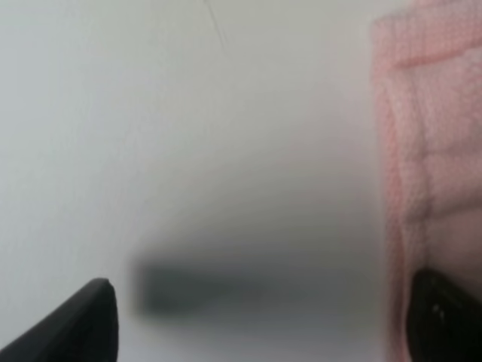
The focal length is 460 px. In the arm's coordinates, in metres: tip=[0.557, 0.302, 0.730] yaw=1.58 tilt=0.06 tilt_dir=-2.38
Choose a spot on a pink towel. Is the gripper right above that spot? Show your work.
Pink towel: pixel (429, 151)
Spot straight below the gripper: (257, 285)
Gap right in the picture ≈ 0.041 m
Gap up in the picture ≈ 0.040 m
Picture right, in the arm's axes = (cos(yaw), sin(yaw)) = (cos(1.58), sin(1.58)) = (-0.009, 1.000)
Picture up, in the arm's axes = (-sin(yaw), cos(yaw)) = (-1.000, -0.009)
Move = gap right × picture right + gap up × picture up = 0.041 × (-0.009, 1.000) + 0.040 × (-1.000, -0.009) = (-0.040, 0.041) m
Goal = tip + move = (0.557, 0.302) + (-0.040, 0.041) = (0.517, 0.343) m
Length of the move = √((-0.040)² + 0.041²) = 0.057 m
Lined up (within 0.02 m)? 0.057 ≥ 0.02, so no
